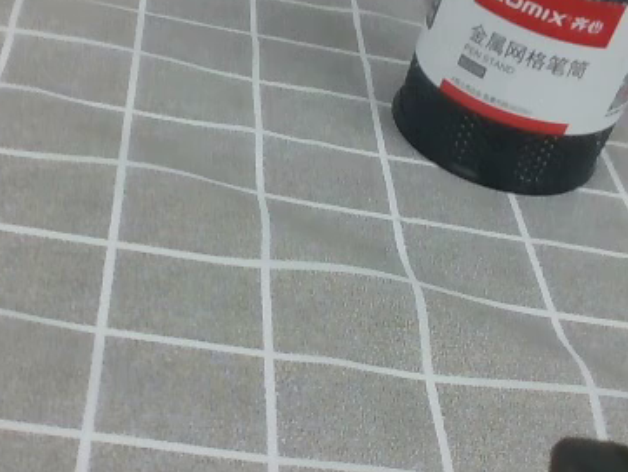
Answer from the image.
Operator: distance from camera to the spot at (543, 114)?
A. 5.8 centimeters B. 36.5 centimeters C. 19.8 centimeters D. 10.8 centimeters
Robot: B.
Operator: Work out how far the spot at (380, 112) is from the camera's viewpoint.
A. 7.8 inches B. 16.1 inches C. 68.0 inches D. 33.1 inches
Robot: B.
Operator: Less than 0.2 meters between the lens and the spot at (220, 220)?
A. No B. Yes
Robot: A.
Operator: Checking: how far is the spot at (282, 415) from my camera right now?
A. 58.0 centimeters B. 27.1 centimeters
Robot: B.
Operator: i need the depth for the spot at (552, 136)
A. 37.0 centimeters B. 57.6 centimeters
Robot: A.
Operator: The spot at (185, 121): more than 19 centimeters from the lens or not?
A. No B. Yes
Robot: B.
